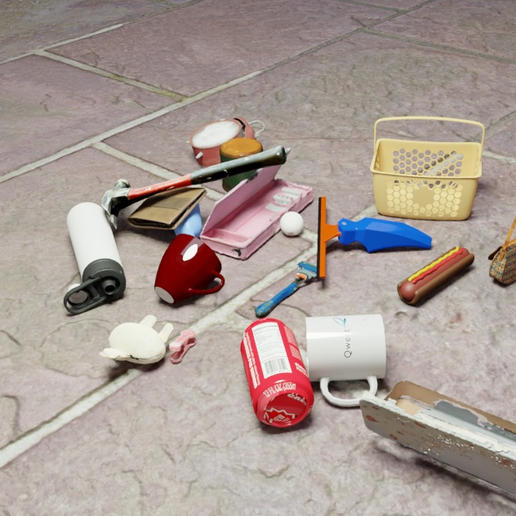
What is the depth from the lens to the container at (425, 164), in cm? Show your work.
Opposite edges: (370, 168), (481, 168)
True size across the line of sight ≈ 19.2 cm
Size in pixels = 481 - 370 = 111 px
Focal length ≈ 750 px
Distance = focal length * true size / size in pixels = 750 * 19.2 / 111 = 129.7 cm
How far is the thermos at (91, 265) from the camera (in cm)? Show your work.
Opposite edges: (89, 202), (84, 312)
True size across the line of sight ≈ 17.7 cm
Size in pixels = sqrt((89 - 84)^2 + (312 - 202)^2) = 110 px
Distance = focal length * true size / size in pixels = 750 * 17.7 / 110 = 120.7 cm
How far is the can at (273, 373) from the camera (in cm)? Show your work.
Opposite edges: (264, 318), (289, 426)
True size across the line of sight ≈ 14.0 cm
Size in pixels = sqrt((289 - 264)^2 + (426 - 318)^2) = 111 px
Distance = focal length * true size / size in pixels = 750 * 14.0 / 111 = 94.6 cm
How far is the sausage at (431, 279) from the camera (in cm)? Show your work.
Opposite edges: (400, 299), (471, 253)
True size across the line of sight ≈ 12.8 cm
Size in pixels = sqrt((471 - 400)^2 + (299 - 253)^2) = 85 px
Distance = focal length * true size / size in pixels = 750 * 12.8 / 85 = 112.9 cm
